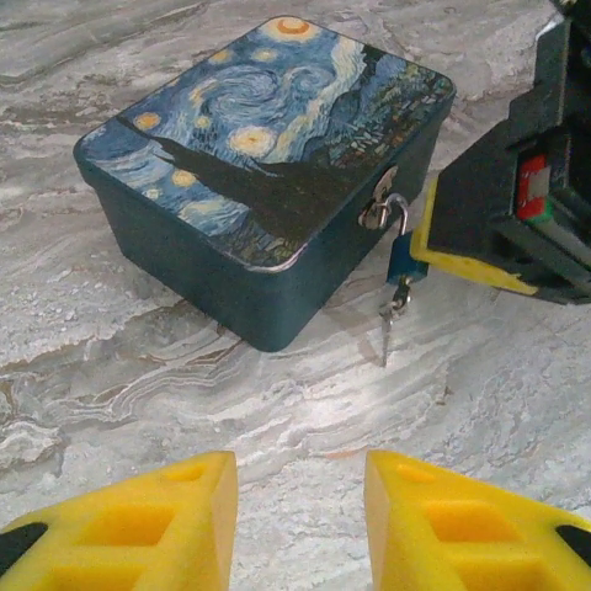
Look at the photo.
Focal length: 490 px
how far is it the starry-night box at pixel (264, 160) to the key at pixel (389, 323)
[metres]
0.109 metres
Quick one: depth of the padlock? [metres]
0.245 metres
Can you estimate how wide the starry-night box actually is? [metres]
0.144 metres
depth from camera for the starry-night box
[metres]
0.227 metres
